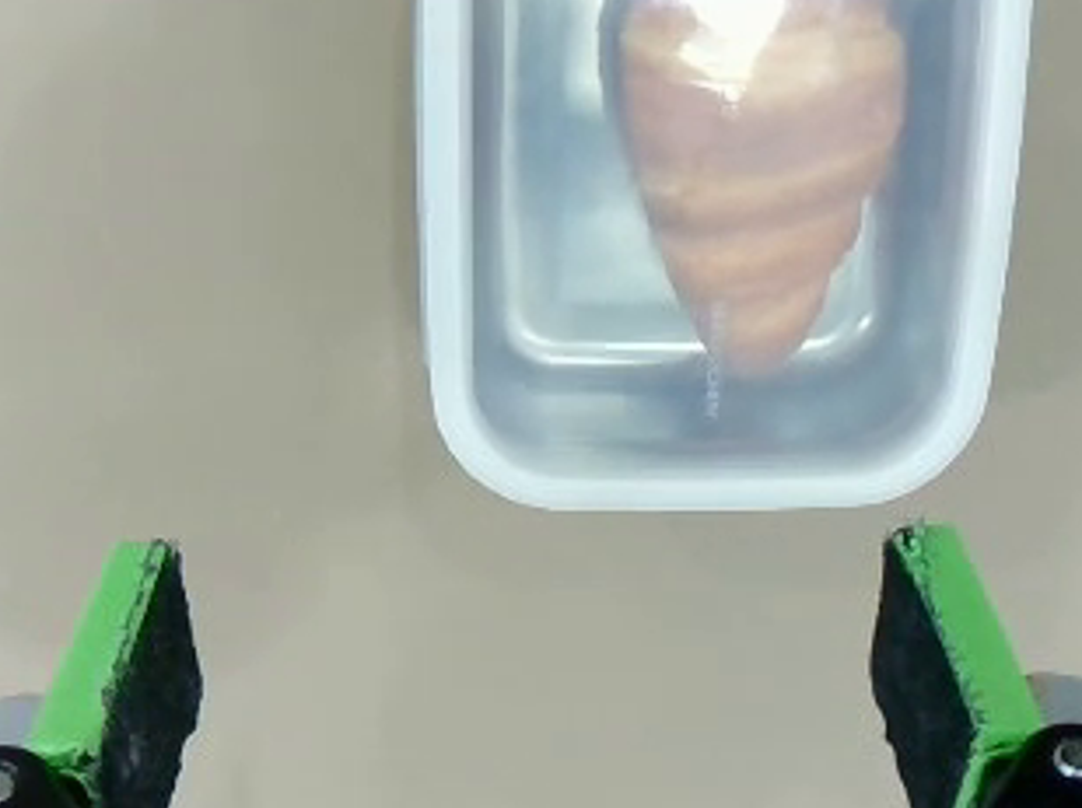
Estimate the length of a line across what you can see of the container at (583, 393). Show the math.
True size ≈ 14.0 cm
Edge pixels: (419, 81), (1021, 96)
Size in pixels = √((1021 - 419)² + (96 - 81)²) = 602 px
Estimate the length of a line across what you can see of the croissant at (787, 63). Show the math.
True size ≈ 6.7 cm
Edge pixels: (619, 108), (893, 35)
Size in pixels = √((893 - 619)² + (108 - 35)²) = 284 px
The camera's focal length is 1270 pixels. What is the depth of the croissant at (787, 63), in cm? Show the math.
Distance = focal length · true size / size in pixels = 1270 · 6.7 / 284 = 30.0 cm
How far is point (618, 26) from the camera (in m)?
0.300
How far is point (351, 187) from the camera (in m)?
0.337
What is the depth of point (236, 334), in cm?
34.9
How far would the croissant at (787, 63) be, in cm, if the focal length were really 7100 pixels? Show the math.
Distance = focal length · true size / size in pixels = 7100 · 6.7 / 284 = 167.5 cm
